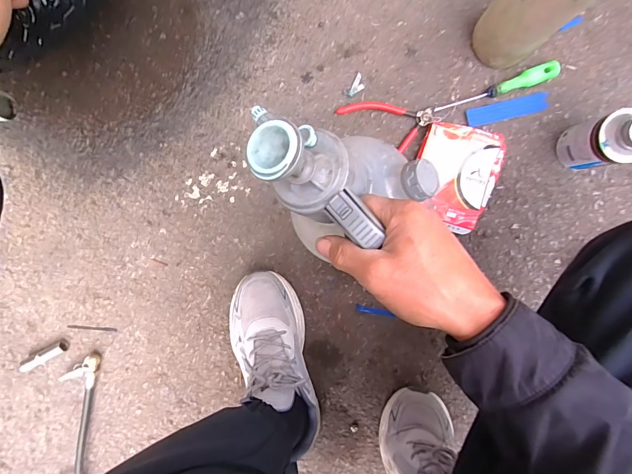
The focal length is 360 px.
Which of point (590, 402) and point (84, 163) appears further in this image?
point (84, 163)

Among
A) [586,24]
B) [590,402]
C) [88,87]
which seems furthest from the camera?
[88,87]

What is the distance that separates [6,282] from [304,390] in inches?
21.16

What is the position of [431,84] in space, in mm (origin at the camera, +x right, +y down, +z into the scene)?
(173, -230, 537)

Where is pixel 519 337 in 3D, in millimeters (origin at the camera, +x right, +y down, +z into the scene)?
(127, 62, 222)

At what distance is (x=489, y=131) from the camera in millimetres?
531

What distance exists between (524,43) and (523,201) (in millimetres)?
218

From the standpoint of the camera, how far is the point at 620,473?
0.670 feet

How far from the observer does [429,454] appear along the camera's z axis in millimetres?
486

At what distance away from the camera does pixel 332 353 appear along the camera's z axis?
582 millimetres

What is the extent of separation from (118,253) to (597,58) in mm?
790

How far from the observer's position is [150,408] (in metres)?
0.609

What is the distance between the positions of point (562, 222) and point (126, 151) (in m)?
0.687

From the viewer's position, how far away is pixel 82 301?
598 mm

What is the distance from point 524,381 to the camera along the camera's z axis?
0.724ft

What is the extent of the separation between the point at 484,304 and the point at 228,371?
47.5 centimetres

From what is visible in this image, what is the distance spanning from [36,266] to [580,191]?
2.876ft

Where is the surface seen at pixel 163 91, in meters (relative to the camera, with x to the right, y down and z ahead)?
(-0.239, -0.230, 0.560)

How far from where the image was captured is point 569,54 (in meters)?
0.518

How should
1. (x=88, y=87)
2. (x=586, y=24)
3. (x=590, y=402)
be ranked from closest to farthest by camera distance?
(x=590, y=402), (x=586, y=24), (x=88, y=87)

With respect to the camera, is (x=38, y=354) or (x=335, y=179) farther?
(x=38, y=354)

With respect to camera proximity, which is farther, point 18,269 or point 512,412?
point 18,269

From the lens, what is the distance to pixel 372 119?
1.792 feet
